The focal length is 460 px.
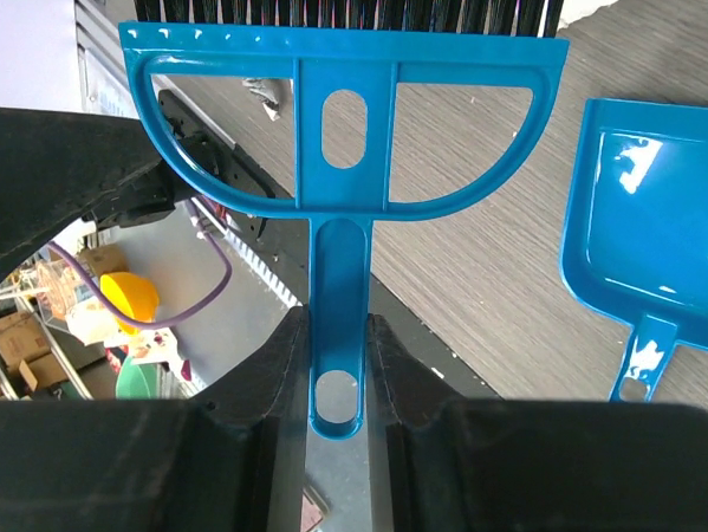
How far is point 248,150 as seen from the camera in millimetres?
461

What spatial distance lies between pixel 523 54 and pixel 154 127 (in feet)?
0.30

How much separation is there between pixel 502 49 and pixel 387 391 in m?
0.08

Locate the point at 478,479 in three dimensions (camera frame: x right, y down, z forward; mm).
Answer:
(8, 14, 31)

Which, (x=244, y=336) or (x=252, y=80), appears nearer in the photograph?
(x=252, y=80)

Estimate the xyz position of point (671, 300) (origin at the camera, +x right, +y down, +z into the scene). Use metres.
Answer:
(0.175, 0.019, 0.255)

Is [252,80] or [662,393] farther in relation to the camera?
[252,80]

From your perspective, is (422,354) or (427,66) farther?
(422,354)

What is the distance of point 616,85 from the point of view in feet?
0.77

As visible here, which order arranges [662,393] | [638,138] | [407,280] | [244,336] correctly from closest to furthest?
[638,138]
[662,393]
[407,280]
[244,336]

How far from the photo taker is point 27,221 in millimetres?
147

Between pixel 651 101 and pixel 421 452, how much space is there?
25.2 cm

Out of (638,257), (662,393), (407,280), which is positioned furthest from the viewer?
(407,280)

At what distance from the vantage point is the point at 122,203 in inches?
15.39

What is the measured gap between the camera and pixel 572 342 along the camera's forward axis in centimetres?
30.8

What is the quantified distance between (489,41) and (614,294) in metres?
0.21

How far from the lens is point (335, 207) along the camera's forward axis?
128mm

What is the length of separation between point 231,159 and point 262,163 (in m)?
0.04

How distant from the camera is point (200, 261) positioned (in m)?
0.62

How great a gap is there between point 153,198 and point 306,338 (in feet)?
1.16

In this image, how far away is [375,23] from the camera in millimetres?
108

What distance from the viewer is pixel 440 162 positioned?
0.32m

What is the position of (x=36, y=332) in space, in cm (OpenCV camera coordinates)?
(-158.7, 33.3, 227.2)
